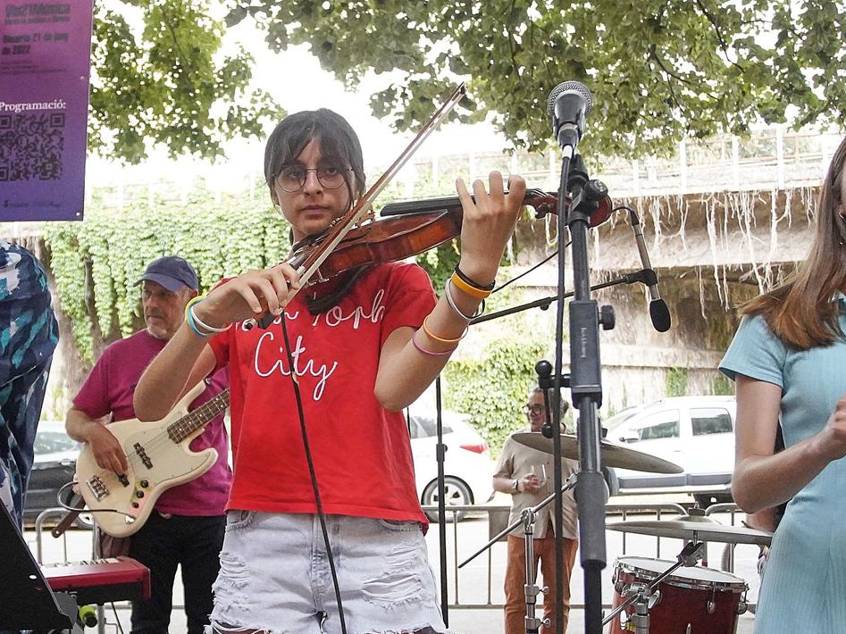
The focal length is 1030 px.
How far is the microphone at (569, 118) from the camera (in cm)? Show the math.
Edge pixels: (569, 80), (569, 147)
True size across the view ≈ 11.3 cm
Size in the image = 147 - 80 = 67 px
Depth = focal length * true size / size in the image = 1030 * 11.3 / 67 = 173.7 cm
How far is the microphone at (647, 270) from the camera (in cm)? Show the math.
Edge pixels: (633, 207), (664, 332)
True size across the view ≈ 30.5 cm
Size in the image = sqrt((664 - 633)^2 + (332 - 207)^2) = 129 px
Depth = focal length * true size / size in the image = 1030 * 30.5 / 129 = 243.5 cm
